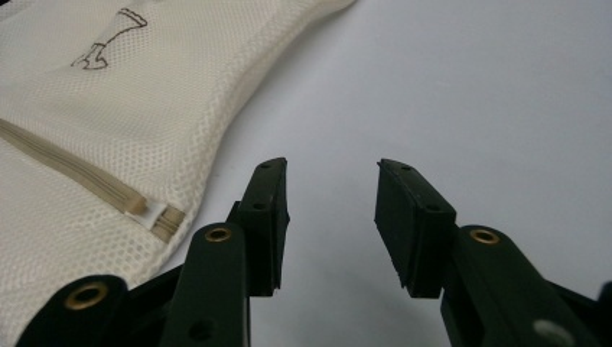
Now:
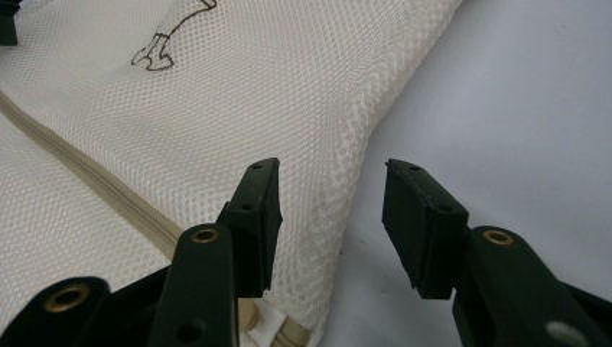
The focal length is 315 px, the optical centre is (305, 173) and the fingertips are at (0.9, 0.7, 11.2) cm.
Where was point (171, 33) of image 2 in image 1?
[107, 43]
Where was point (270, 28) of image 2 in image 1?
[187, 39]
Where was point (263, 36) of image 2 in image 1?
[181, 45]
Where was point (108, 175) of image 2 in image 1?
[42, 141]
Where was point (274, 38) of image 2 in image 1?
[190, 46]
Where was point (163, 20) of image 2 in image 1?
[101, 34]
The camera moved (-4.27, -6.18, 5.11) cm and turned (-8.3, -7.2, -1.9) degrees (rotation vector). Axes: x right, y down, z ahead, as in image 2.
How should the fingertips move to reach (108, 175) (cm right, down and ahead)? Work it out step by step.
In image 1: (42, 141)
Lens distortion: small
With the camera's turn undone = (42, 141) rotated by (8.3, 7.2, 1.9) degrees = (99, 91)
Parallax in y = 91 − 175 = -84 px
Pixels from centre = 91 − 173 = -82 px
Depth = (focal length × move down − pixels from centre × move ahead) / parallax = (315 × (-6.18) − (-82) × 5.11) / (-84) = (-1946.7 − (-419.02)) / (-84) = -1527.68 / (-84) = 18.2 cm
Right of the camera = (x − centre x) × depth / focal length = (108 − 305) × 18.2 / 315 = -11.4 cm
Down from the camera = (y − centre y) × depth / focal length = (175 − 173) × 18.2 / 315 = 0.1 cm
From the fingertips = (right, down, depth) − fingertips = (-11.4, 0.1, 18.2) − (0.9, 0.7, 11.2) = (-12.3, -0.6, 7.0) cm
Between the fingers? no
